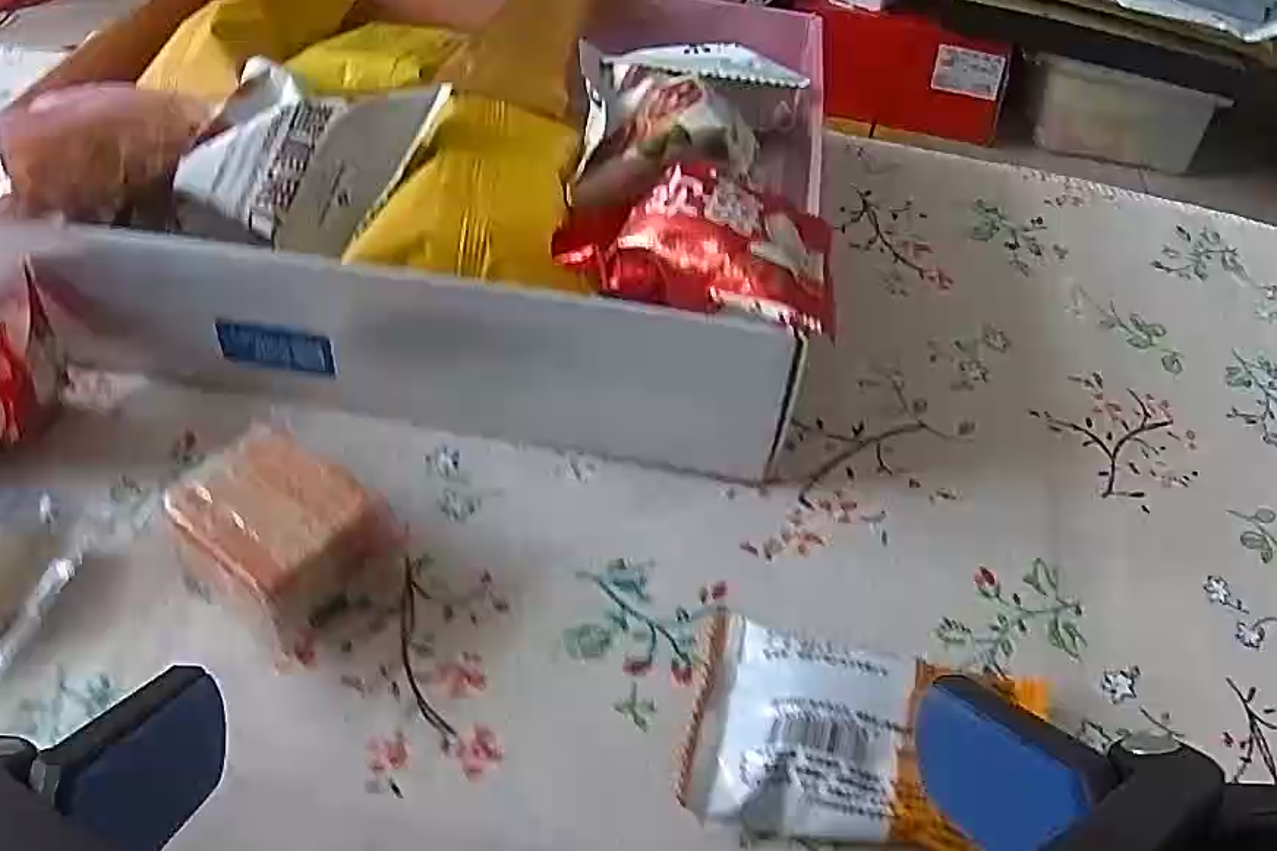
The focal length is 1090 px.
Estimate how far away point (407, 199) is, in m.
0.271
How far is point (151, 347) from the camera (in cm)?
27.2
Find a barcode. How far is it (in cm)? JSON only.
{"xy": [810, 740], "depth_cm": 20.0}
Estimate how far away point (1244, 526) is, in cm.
26.2
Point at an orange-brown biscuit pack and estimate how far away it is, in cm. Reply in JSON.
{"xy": [281, 535], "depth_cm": 21.5}
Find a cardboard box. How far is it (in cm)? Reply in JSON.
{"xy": [519, 359], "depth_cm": 24.9}
